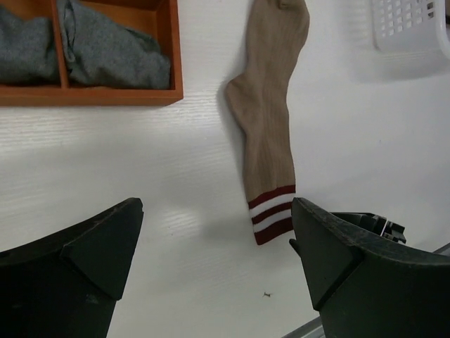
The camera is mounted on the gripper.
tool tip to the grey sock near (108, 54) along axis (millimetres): 129
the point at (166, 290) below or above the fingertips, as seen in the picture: below
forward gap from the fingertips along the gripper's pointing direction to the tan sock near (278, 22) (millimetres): 256
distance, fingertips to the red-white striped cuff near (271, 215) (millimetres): 208
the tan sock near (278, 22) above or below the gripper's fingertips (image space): above
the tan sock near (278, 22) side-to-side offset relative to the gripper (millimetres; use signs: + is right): +67
